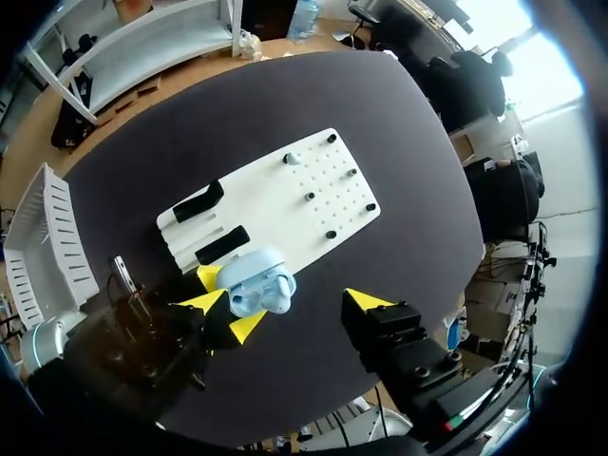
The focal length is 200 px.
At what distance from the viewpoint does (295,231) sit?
0.877 feet

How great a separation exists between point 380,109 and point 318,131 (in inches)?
6.47

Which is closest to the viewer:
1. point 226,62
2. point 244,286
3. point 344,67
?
point 244,286

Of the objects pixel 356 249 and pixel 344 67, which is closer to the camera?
pixel 356 249

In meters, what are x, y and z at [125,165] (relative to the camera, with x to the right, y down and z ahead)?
(-0.255, -0.086, 0.221)

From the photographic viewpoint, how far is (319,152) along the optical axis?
0.932 ft

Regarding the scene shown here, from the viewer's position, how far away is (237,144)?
264 millimetres

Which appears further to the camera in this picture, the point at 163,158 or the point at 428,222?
the point at 428,222

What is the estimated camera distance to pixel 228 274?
0.382ft

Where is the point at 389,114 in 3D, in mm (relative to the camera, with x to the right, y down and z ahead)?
(202, -221, 337)

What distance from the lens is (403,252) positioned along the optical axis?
1.032 ft

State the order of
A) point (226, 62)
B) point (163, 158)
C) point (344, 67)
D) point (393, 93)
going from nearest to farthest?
1. point (163, 158)
2. point (344, 67)
3. point (393, 93)
4. point (226, 62)

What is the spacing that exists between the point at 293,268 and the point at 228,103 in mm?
268

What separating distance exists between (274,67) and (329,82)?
0.107 metres

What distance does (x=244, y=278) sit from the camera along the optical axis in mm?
116

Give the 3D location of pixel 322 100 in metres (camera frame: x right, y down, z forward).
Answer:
(0.053, -0.211, 0.302)

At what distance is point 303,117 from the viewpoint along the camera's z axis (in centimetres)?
29.0

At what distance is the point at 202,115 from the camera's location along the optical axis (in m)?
0.254

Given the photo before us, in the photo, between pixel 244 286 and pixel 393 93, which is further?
pixel 393 93

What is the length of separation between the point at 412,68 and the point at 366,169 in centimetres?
213.0

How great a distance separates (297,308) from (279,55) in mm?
1577

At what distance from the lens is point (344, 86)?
1.039ft

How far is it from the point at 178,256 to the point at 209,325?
0.616 ft
